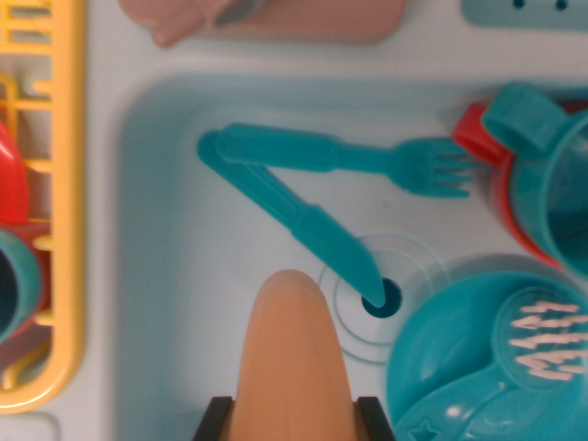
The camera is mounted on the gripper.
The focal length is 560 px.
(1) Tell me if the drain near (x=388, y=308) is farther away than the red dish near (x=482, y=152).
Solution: yes
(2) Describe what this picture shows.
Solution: A light-coloured toy sink holds a teal plastic fork and knife along with teal and red dishes, with a yellow dish rack on the left and a gripper reaching in from the bottom.
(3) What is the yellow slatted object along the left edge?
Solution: It is a plastic dish rack.
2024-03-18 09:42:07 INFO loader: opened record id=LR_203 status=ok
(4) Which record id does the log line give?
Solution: LR_203
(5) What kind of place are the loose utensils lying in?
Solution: A toy sink basin
